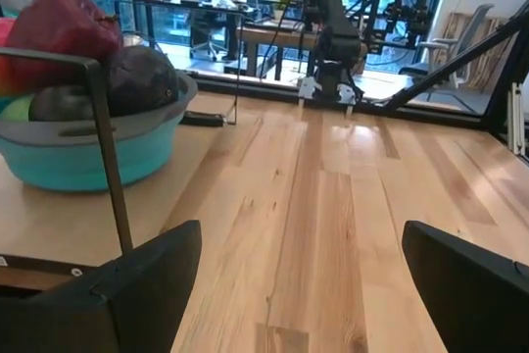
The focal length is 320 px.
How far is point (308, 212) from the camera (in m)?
0.368
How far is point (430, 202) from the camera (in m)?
0.415
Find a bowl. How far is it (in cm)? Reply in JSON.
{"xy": [52, 156], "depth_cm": 24.2}
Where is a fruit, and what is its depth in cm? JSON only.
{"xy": [141, 73], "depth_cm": 24.0}
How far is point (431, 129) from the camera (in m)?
0.665
